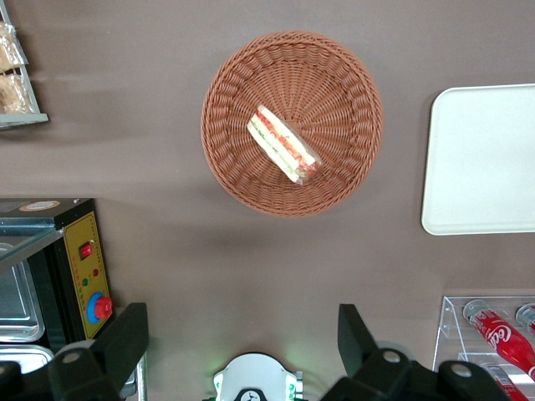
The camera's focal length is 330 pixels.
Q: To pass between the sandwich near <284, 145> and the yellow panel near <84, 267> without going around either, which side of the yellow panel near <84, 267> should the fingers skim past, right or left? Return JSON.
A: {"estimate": "right"}
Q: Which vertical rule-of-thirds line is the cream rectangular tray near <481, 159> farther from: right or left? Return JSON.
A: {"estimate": "left"}
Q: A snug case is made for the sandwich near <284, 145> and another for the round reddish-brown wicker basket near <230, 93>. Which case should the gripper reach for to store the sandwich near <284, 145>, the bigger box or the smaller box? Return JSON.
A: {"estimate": "the smaller box"}
